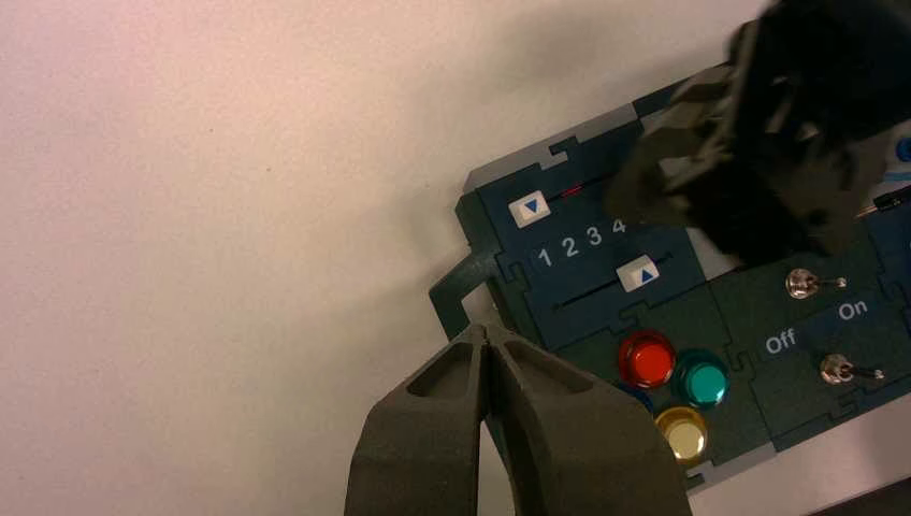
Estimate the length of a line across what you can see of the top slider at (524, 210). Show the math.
Actual size ~ 2.1 cm
Endpoints: (511, 217), (545, 201)
Size in the image = sqrt((545 - 511)**2 + (217 - 201)**2) = 38 px
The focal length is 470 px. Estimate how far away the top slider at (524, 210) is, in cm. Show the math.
Depth = focal length * actual size / size in the image = 470 * 2.1 / 38 = 26.0 cm
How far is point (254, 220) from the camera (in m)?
0.337
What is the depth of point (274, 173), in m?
0.337
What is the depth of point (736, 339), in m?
0.263
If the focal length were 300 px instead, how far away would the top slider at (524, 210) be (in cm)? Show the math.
Depth = focal length * actual size / size in the image = 300 * 2.1 / 38 = 16.6 cm
